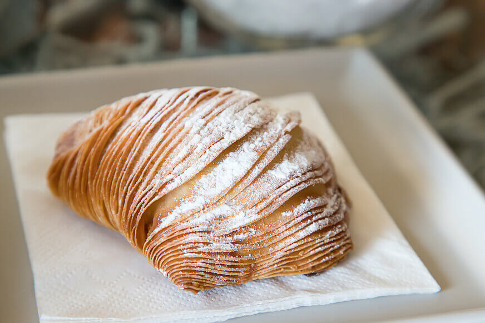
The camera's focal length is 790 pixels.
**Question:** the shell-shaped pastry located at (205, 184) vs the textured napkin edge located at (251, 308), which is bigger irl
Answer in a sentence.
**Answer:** Physically, out of the textured napkin edge located at (251, 308) and the shell-shaped pastry located at (205, 184), the larger is the textured napkin edge.

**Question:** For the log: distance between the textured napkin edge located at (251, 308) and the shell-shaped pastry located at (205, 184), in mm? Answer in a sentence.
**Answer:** Taking depth into account, the textured napkin edge located at (251, 308) and the shell-shaped pastry located at (205, 184) are 43 mm apart.

